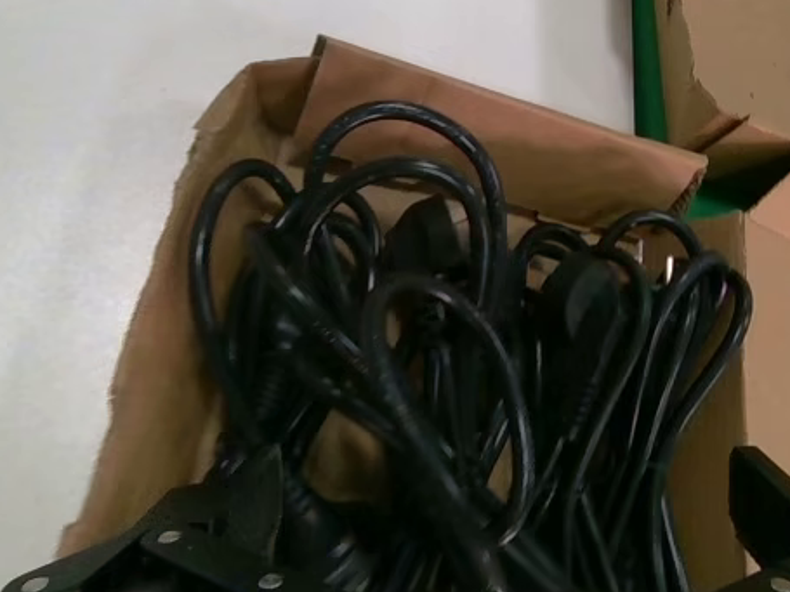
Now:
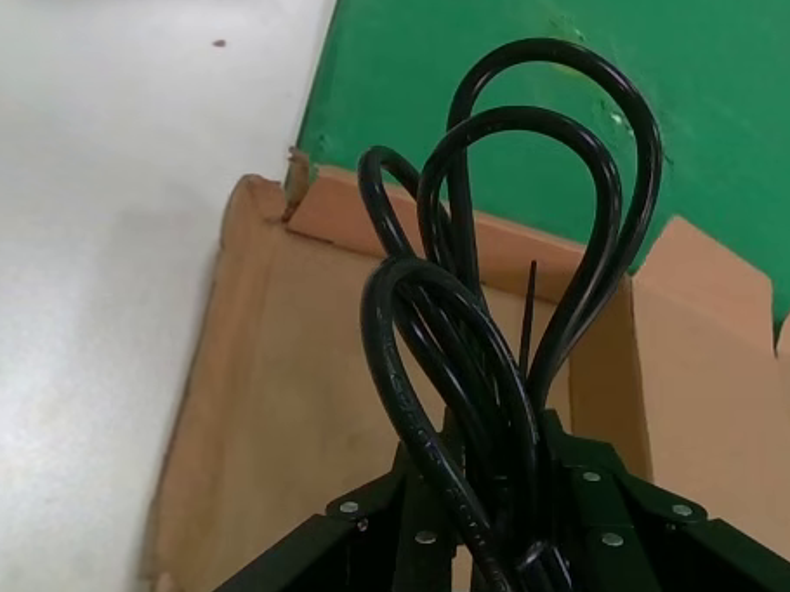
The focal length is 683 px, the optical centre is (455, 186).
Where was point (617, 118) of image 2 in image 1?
out of view
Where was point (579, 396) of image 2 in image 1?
out of view
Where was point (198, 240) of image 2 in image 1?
out of view
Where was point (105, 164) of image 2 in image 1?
out of view
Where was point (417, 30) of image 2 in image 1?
out of view
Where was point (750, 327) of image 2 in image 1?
out of view
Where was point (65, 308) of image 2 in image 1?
out of view
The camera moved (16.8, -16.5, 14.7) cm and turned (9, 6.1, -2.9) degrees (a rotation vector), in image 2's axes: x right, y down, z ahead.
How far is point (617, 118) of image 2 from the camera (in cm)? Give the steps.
In image 1: out of view, so can't triangulate
Estimated depth: about 51.4 cm
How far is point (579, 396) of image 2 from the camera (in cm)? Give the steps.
In image 1: out of view, so can't triangulate
Estimated depth: about 36.7 cm
